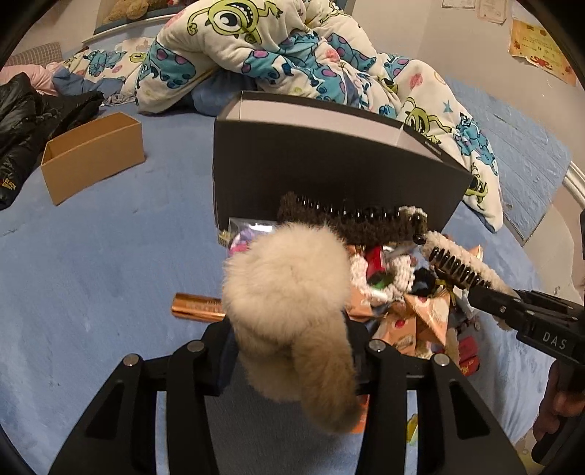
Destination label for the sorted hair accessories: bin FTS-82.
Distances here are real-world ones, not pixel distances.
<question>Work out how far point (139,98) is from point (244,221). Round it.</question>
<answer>around 67 cm</answer>
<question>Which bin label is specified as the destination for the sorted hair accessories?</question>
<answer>Bin FTS-82</answer>
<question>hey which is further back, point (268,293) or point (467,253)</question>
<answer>point (467,253)</answer>
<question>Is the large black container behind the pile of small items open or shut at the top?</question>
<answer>Open at the top</answer>
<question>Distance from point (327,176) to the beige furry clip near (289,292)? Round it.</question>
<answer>around 15 cm</answer>
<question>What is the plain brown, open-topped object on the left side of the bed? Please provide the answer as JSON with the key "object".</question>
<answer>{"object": "cardboard box"}</answer>
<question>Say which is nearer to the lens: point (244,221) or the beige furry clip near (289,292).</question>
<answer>the beige furry clip near (289,292)</answer>
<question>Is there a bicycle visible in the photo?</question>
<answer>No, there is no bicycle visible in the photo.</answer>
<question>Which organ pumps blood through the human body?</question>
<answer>The heart pumps blood through the human body.</answer>
